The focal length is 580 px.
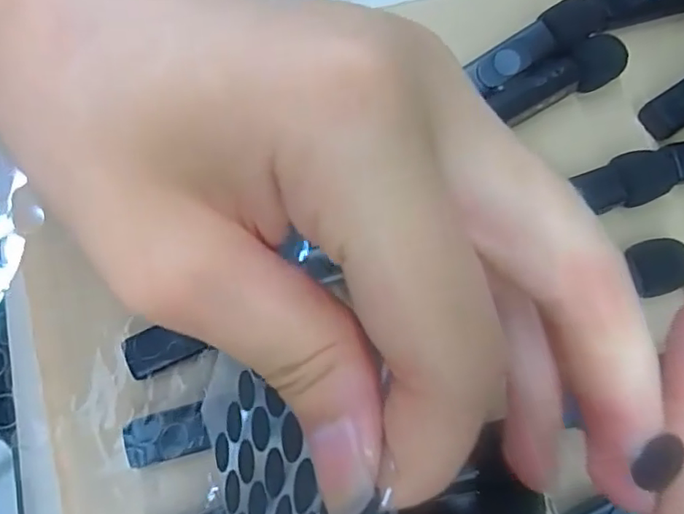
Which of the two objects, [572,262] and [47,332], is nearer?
[572,262]

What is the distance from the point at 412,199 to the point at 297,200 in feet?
0.047

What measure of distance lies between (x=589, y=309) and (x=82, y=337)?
0.194 m

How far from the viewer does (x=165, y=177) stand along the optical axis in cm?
7.5

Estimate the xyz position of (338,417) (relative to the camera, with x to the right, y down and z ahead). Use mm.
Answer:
(-1, 24, 89)

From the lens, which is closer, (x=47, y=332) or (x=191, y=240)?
(x=191, y=240)

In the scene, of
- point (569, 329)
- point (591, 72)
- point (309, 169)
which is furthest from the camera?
point (591, 72)

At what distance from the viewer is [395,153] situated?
0.224 feet

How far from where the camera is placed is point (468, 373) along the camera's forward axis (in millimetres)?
73

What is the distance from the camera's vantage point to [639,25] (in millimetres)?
231

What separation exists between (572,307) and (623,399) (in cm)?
1.7

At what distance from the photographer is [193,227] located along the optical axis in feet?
0.257

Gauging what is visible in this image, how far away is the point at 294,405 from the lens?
0.304ft

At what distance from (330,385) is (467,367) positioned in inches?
0.97

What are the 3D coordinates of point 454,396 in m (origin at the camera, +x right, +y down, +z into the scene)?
(0.014, 0.018, 0.074)

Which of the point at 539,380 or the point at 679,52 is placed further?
the point at 679,52

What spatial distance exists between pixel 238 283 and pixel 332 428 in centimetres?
2.7

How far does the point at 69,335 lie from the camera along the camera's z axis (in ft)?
0.731

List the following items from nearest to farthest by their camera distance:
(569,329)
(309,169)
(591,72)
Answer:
(309,169), (569,329), (591,72)

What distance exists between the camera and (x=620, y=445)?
92mm

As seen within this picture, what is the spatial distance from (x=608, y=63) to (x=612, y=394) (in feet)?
0.563

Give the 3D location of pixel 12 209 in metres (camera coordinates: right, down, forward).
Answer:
(-0.112, -0.016, 0.199)

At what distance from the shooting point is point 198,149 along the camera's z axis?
0.073 meters
